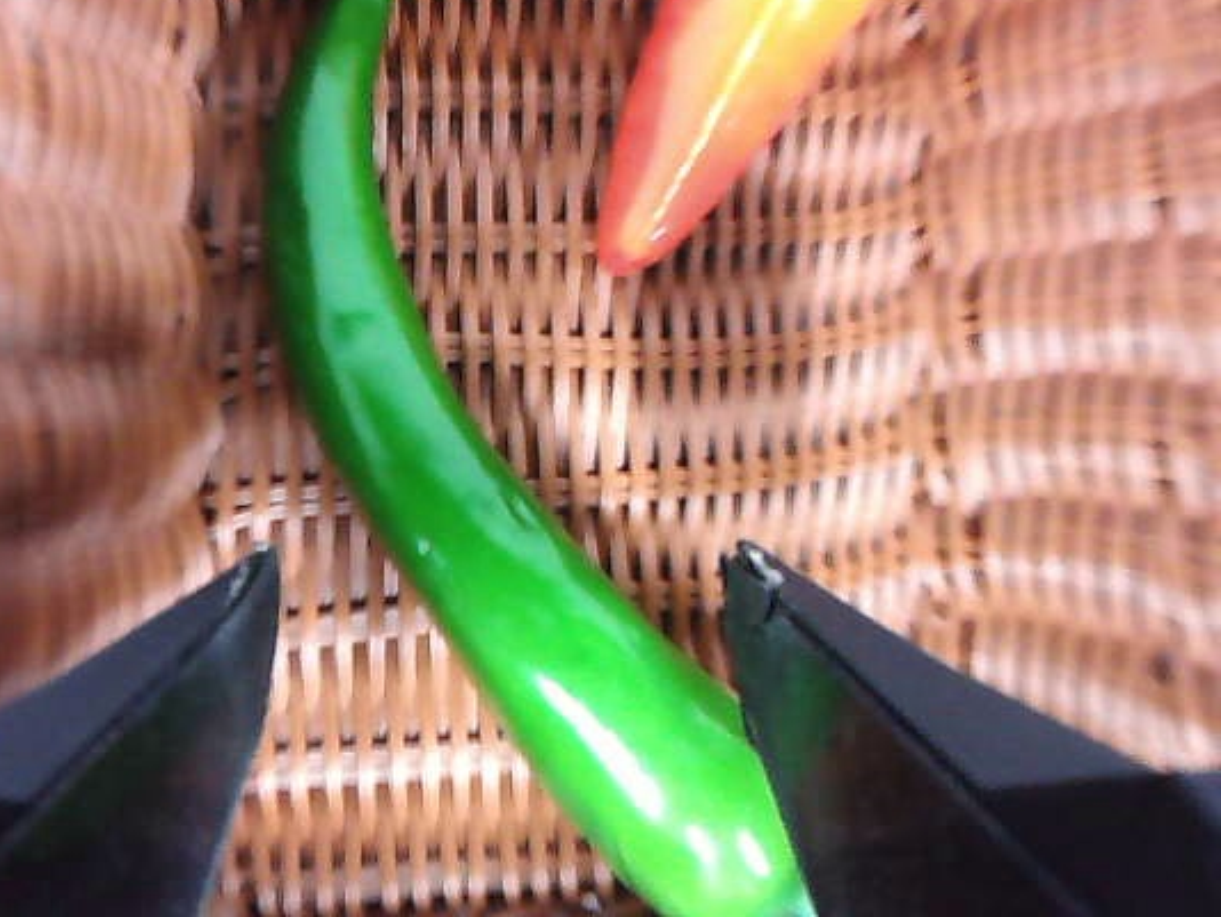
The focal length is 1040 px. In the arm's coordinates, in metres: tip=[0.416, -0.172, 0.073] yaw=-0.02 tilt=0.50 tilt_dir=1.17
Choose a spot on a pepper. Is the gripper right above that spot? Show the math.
Pepper: at (447, 483)
Going straight down, the gripper lands at: (478, 566)
Offset right in the image: about -0.005 m
Offset up in the image: about 0.012 m
Image right, in the arm's axes = (cos(yaw), sin(yaw)) = (cos(-0.02), sin(-0.02)) = (1.000, -0.020)
Image up, in the arm's axes = (-sin(yaw), cos(yaw)) = (0.020, 1.000)
Move = offset right * image right + offset up * image up = -0.005 * (1.000, -0.020) + 0.012 * (0.020, 1.000) = (-0.005, 0.012) m
New position = tip + move = (0.416, -0.172) + (-0.005, 0.012) = (0.411, -0.160) m
Distance to move = sqrt((-0.005)^2 + 0.012^2) = 0.013 m
Lined up (within 0.02 m)? 0.013 < 0.02, so yes
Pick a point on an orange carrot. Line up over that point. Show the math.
Orange carrot: at (764, 14)
Going straight down, the gripper lands at: (478, 566)
Offset right in the image: about 0.045 m
Offset up in the image: about 0.086 m
Image right, in the arm's axes = (cos(yaw), sin(yaw)) = (cos(-0.02), sin(-0.02)) = (1.000, -0.020)
Image up, in the arm's axes = (-sin(yaw), cos(yaw)) = (0.020, 1.000)
Move = offset right * image right + offset up * image up = 0.045 * (1.000, -0.020) + 0.086 * (0.020, 1.000) = (0.047, 0.085) m
New position = tip + move = (0.416, -0.172) + (0.047, 0.085) = (0.463, -0.087) m
Distance to move = sqrt(0.047^2 + 0.085^2) = 0.097 m
Already lined up (within 0.02 m)? 0.097 >= 0.02, so no
